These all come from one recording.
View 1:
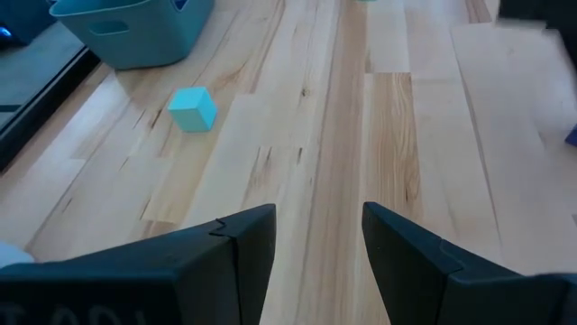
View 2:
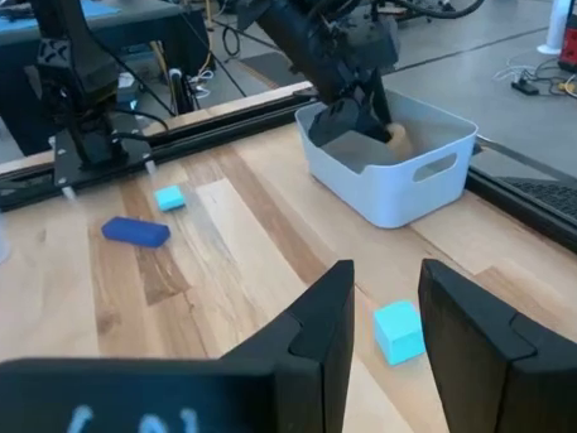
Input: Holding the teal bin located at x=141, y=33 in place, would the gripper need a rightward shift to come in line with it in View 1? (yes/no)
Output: no
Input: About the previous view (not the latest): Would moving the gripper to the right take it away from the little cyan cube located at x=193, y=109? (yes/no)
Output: yes
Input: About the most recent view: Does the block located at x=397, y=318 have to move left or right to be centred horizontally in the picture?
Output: left
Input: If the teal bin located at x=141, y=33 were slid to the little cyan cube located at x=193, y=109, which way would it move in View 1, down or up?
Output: down
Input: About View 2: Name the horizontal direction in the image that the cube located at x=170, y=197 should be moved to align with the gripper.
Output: right
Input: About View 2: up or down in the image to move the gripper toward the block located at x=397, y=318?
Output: down
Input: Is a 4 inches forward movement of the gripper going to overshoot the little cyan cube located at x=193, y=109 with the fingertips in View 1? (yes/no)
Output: no
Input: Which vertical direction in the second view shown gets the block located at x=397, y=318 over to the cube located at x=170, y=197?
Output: up
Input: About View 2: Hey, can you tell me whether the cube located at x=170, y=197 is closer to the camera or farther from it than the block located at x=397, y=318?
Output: farther
